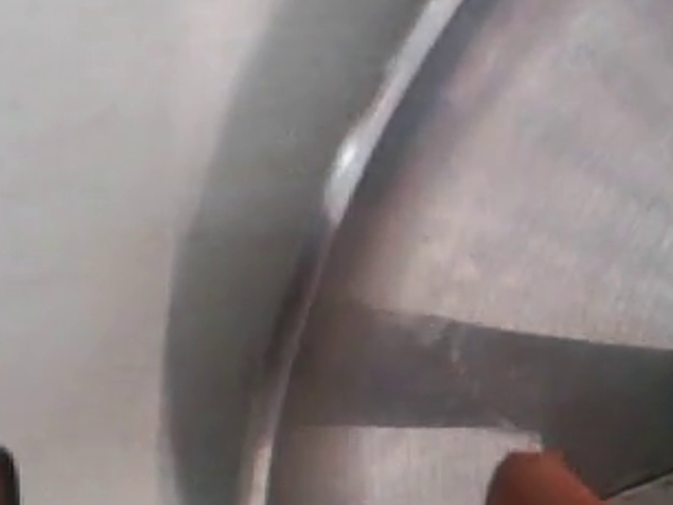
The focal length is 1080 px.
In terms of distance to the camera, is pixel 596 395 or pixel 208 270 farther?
pixel 596 395

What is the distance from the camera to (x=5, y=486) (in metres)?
0.106

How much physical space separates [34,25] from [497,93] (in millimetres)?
67

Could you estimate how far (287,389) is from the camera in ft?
0.530

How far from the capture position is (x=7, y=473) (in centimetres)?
10.8

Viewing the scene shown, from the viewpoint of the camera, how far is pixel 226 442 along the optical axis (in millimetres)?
171

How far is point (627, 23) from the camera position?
16.5 centimetres

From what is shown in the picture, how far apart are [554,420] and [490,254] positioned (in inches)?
1.31

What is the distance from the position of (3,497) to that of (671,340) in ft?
0.402

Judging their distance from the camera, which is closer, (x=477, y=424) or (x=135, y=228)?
(x=135, y=228)

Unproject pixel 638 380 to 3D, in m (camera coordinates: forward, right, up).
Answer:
(0.188, 0.050, -0.021)

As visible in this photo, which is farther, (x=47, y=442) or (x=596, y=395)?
(x=596, y=395)

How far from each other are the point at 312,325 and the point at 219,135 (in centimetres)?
3.2

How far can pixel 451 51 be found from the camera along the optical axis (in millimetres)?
155

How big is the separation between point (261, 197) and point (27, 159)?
0.034 meters

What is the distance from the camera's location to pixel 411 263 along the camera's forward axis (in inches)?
6.46

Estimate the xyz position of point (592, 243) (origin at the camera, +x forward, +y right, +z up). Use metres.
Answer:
(0.176, 0.040, 0.001)

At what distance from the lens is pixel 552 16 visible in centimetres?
15.9

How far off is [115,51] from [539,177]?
0.068 metres

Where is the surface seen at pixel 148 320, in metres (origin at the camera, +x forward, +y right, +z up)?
(0.157, -0.027, -0.010)

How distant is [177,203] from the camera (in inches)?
5.99
